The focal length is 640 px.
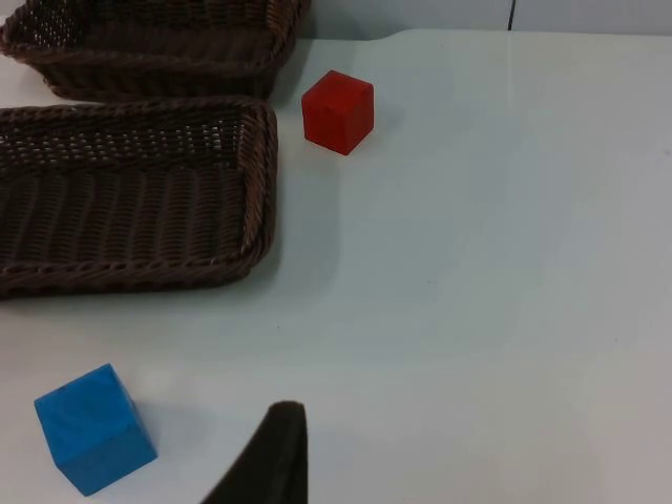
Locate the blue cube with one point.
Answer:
[93, 428]

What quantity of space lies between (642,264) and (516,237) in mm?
94

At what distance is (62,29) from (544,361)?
23.43 inches

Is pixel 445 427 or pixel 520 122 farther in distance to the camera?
pixel 520 122

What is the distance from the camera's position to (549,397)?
1.390ft

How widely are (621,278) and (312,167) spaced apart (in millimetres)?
275

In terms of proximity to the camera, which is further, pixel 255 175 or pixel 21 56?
pixel 21 56

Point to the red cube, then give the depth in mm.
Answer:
(338,110), 559 mm

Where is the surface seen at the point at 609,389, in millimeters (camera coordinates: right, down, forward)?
(181, 78, 426)

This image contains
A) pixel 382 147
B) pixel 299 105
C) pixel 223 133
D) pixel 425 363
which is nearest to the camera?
pixel 425 363

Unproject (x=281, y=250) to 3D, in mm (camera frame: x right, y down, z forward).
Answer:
(-43, -16, 521)

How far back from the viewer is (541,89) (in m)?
0.644

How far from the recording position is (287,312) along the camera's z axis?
480 millimetres

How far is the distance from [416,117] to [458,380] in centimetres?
29.5

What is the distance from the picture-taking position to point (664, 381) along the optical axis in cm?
42.7

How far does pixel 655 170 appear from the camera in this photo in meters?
0.560

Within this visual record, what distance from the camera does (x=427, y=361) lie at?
0.446 m

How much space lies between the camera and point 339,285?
0.494m

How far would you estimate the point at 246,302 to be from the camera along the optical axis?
488 mm
